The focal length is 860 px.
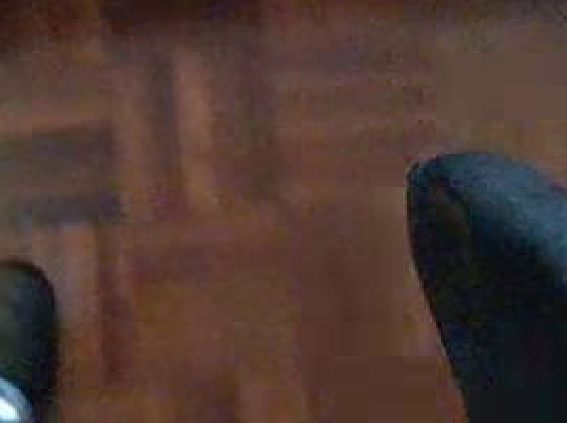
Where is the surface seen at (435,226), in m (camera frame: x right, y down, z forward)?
(0.017, 0.002, 0.100)

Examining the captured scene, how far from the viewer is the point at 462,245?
0.093m

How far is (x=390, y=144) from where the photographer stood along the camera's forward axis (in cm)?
70.5

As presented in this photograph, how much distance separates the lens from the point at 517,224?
8.3 cm

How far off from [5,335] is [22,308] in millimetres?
27

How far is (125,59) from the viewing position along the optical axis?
2.179 ft

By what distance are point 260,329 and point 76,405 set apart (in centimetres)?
15.7

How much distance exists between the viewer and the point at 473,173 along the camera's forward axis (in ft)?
0.308

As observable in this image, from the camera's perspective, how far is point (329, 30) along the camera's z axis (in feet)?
2.277

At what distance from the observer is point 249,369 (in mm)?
686

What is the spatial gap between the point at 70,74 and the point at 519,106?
372 millimetres

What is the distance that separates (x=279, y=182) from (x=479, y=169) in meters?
0.595

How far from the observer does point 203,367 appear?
68.0cm

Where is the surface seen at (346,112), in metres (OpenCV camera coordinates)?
(0.050, -0.081, 0.698)

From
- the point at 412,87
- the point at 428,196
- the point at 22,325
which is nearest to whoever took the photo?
the point at 428,196

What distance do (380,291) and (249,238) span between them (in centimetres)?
11.4

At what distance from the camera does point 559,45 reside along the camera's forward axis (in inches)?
28.88

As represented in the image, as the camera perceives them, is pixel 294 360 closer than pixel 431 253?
No

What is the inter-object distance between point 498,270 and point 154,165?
1.968 ft

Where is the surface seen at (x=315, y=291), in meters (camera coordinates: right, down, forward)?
(0.023, 0.064, 0.695)

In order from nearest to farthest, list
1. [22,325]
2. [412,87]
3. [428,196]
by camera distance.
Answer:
[428,196], [22,325], [412,87]

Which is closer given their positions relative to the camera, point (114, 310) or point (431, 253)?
point (431, 253)

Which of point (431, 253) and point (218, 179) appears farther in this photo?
point (218, 179)
